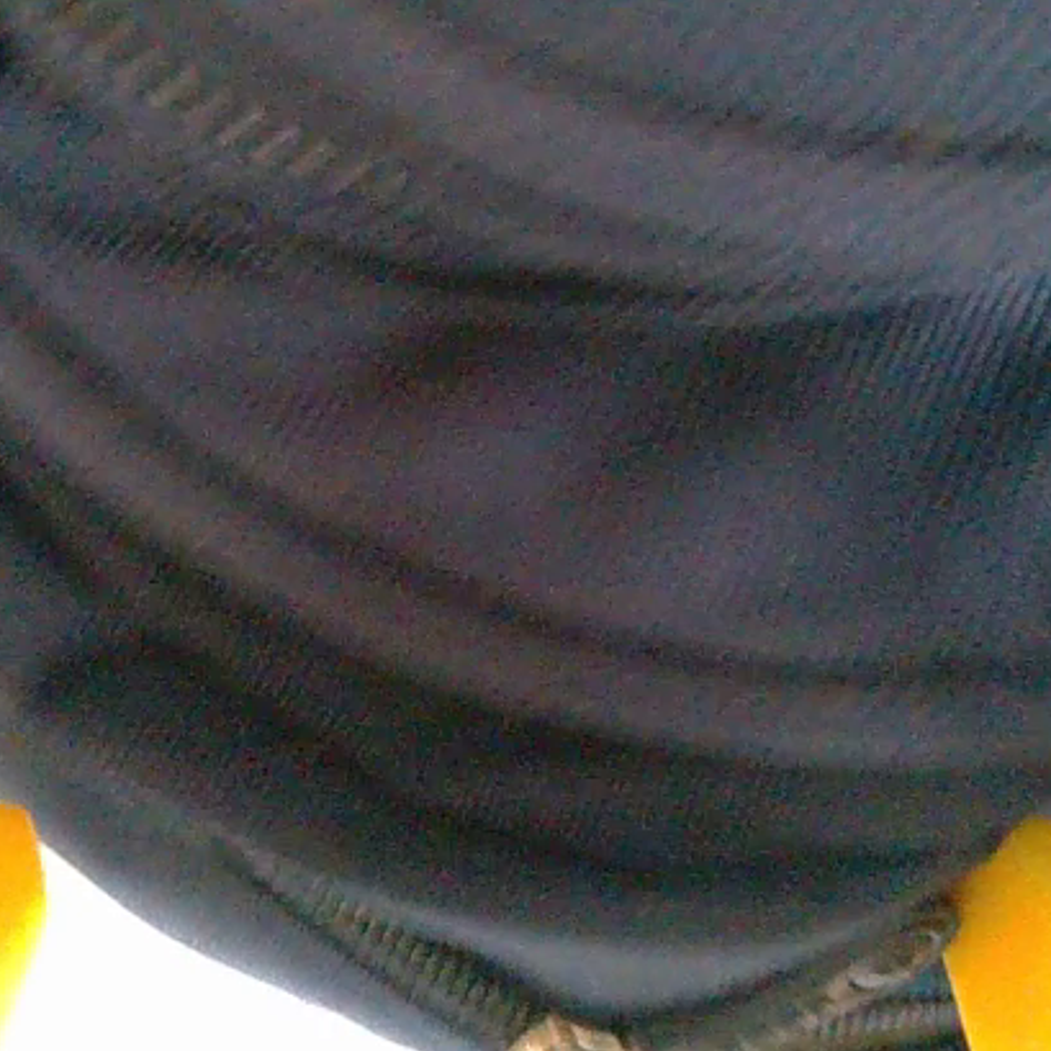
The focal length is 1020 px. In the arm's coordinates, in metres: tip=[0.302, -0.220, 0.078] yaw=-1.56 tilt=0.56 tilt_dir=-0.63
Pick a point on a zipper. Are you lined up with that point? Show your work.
Zipper: pixel (803, 1013)
Where the gripper would land: (488, 856)
Gap right in the image ≈ 0.027 m
Gap up in the image ≈ -0.014 m
Image right, in the arm's axes = (cos(yaw), sin(yaw)) = (cos(-1.56), sin(-1.56)) = (0.011, -1.000)
Image up, in the arm's axes = (-sin(yaw), cos(yaw)) = (1.000, 0.011)
Move = gap right · image right + gap up · image up = 0.027 · (0.011, -1.000) + (-0.014) · (1.000, 0.011) = (-0.014, -0.027) m
New position = tip + move = (0.302, -0.220) + (-0.014, -0.027) = (0.288, -0.247) m
Length of the move = √((-0.014)² + (-0.027)²) = 0.030 m
Lined up (within 0.02 m)? 0.030 ≥ 0.02, so no
